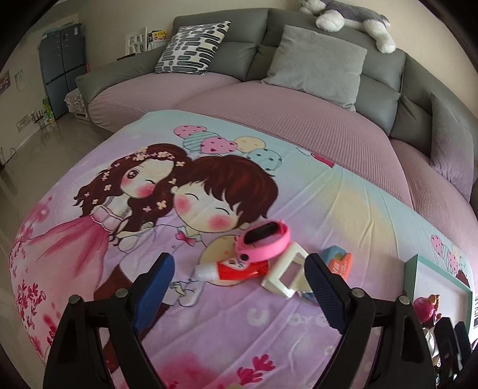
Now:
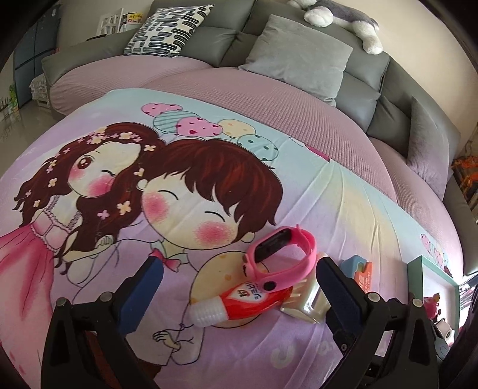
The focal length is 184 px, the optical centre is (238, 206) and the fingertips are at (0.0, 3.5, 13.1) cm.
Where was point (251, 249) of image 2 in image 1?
[242, 234]
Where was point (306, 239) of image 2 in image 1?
[281, 228]
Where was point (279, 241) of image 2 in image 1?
[266, 231]
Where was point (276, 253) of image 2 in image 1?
[263, 239]
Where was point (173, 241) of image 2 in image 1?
[192, 226]
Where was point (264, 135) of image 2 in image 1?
[272, 148]
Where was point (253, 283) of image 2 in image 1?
[239, 255]
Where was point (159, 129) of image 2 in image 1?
[188, 148]
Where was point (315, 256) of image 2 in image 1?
[287, 242]
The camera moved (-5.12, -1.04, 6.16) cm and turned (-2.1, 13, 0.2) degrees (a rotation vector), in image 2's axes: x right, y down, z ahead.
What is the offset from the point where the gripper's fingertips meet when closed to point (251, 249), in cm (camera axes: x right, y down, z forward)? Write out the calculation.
In image 1: (242, 234)
Lens distortion: small
With the camera's turn undone = (242, 234) rotated by (2.1, -13, -0.2) degrees = (200, 228)
Disparity in x = 200 - 251 = -51 px
Pixels from centre = 200 - 238 = -38 px
Depth = (focal length × move right - pixels from centre × move ahead) / disparity = (184 × (-5.12) - (-38) × 6.16) / (-51) = (-942.08 - (-234.08)) / (-51) = -708 / (-51) = 13.9 cm
Right of the camera = (x - centre x) × depth / focal length = (251 - 238) × 13.9 / 184 = 1.0 cm
Down from the camera = (y - centre y) × depth / focal length = (249 - 206) × 13.9 / 184 = 3.2 cm
From the fingertips = (right, down, depth) - fingertips = (1.0, 3.2, 13.9) - (0.0, 3.5, 13.1) = (1.0, -0.3, 0.8) cm
Between the fingers? maybe
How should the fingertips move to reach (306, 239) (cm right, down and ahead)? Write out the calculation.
In image 1: (281, 228)
Lens distortion: small
With the camera's turn undone = (281, 228) rotated by (2.1, -13, -0.2) degrees = (238, 221)
Disparity in x = 238 - 306 = -68 px
Pixels from centre = 238 - 238 = 0 px
Depth = (focal length × move right - pixels from centre × move ahead) / disparity = (184 × (-5.12) - 0 × 6.16) / (-68) = (-942.08 - 0) / (-68) = -942.08 / (-68) = 13.9 cm
Right of the camera ≈ 5.5 cm
Down from the camera ≈ 2.7 cm
From the fingertips = (right, down, depth) - fingertips = (5.5, 2.7, 13.9) - (0.0, 3.5, 13.1) = (5.5, -0.8, 0.8) cm
Between the fingers? no
